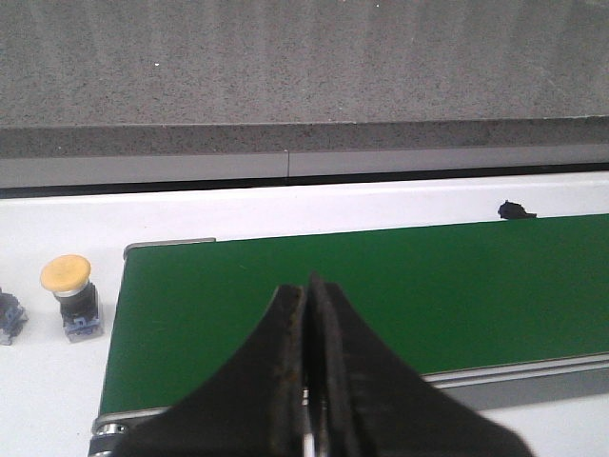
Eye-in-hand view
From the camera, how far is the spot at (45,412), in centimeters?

About 37.0 centimeters from the camera.

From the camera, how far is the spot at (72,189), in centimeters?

About 56.5 centimeters from the camera.

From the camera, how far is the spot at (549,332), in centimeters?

About 37.0 centimeters from the camera.

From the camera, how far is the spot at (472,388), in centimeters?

About 38.3 centimeters from the camera.

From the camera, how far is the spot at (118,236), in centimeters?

About 51.6 centimeters from the camera.

